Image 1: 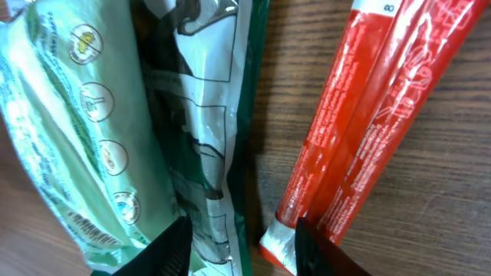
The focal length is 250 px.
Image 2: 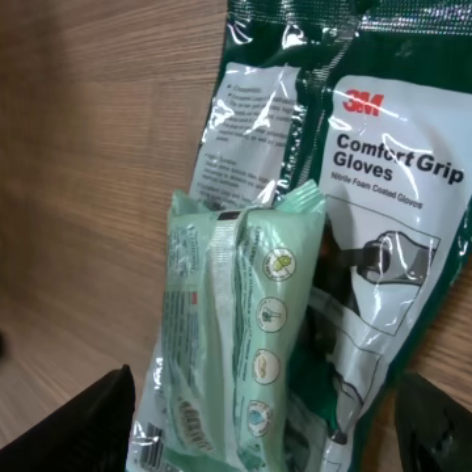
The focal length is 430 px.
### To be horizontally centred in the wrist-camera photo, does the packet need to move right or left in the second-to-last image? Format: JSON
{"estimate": "right"}

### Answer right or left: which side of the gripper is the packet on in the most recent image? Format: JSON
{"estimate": "right"}

